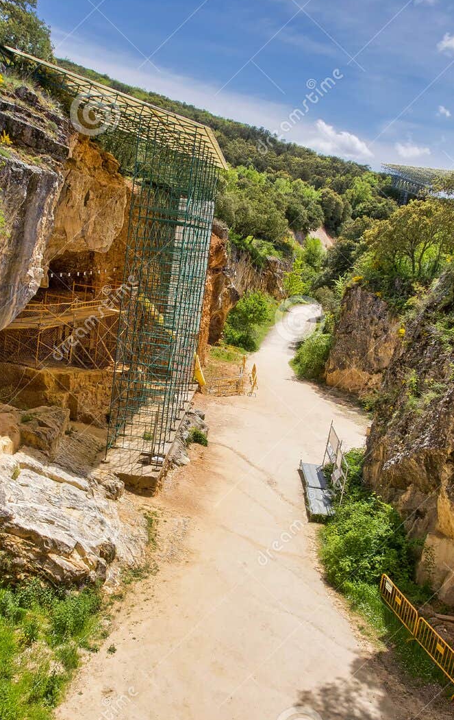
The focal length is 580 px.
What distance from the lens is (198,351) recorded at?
26.1 metres

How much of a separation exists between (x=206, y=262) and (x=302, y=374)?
10.7 metres

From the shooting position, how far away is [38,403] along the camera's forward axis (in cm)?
1578

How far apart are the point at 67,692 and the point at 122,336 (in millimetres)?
10956

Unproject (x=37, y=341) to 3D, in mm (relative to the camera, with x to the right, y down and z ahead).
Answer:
(-5430, -503, 16447)

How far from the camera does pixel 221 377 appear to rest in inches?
1082

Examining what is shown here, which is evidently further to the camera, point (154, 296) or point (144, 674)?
point (154, 296)

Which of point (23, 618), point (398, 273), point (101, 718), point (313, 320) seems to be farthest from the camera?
point (313, 320)

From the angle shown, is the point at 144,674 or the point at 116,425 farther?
the point at 116,425

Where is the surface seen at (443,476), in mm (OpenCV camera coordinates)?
(4207, 2289, 11268)

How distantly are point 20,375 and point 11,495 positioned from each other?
6.21m

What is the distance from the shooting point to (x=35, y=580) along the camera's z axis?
9422 millimetres

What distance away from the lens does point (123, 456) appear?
50.5ft

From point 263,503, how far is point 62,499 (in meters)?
6.23

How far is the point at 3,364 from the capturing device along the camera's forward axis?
15.4 metres

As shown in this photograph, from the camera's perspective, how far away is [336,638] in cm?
1031

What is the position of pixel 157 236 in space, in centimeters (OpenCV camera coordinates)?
(-214, -368, 1802)

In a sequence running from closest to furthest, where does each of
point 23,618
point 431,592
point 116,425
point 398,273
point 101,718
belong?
point 101,718 → point 23,618 → point 431,592 → point 116,425 → point 398,273

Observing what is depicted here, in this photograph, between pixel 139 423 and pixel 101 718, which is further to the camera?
pixel 139 423

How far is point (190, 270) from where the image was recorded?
2094 cm

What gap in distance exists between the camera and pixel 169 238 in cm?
1878

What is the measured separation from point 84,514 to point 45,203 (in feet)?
19.6

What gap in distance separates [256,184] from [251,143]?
30.8m
